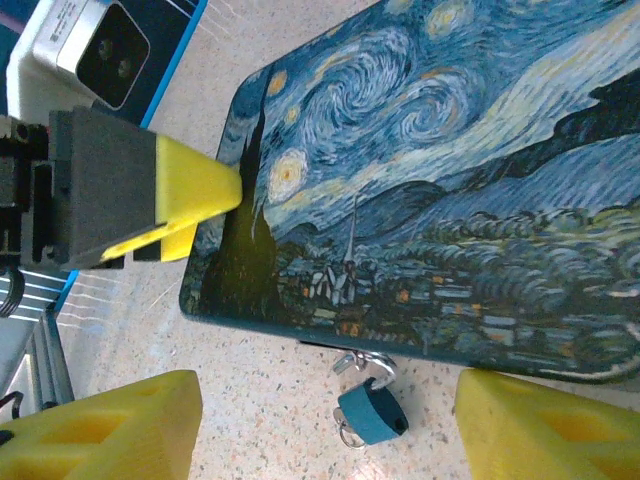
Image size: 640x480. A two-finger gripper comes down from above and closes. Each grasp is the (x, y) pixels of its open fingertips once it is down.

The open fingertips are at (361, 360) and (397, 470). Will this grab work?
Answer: Yes

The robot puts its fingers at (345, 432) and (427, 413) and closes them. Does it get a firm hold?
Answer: Yes

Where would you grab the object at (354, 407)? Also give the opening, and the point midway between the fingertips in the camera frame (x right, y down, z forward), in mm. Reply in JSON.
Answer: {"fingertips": [[338, 409], [414, 380]], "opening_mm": 44, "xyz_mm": [24, 68, 176]}

